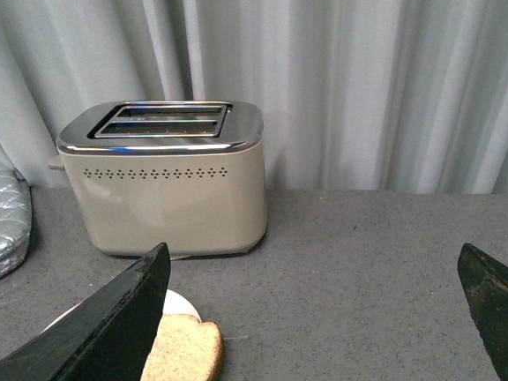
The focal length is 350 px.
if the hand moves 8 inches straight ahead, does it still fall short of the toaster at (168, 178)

yes

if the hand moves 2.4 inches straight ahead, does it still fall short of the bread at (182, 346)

yes

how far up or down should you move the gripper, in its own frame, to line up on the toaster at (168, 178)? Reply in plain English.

The gripper's vertical error to the toaster at (168, 178), expressed in its own frame, is 5.6 inches down.

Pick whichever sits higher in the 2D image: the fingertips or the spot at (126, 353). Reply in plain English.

The fingertips are higher in the 2D image.

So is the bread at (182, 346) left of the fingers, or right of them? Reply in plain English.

To bring the tool in line with the bread at (182, 346), nudge it left.

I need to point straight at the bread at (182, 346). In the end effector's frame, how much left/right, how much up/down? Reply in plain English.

The alignment correction needed for the bread at (182, 346) in the tool frame is 4.1 inches left and 10.0 inches down.

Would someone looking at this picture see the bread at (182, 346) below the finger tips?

Yes.

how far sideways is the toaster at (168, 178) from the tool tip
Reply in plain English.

Compared with the fingertips, the toaster at (168, 178) sits off to the side by 5.5 inches left.

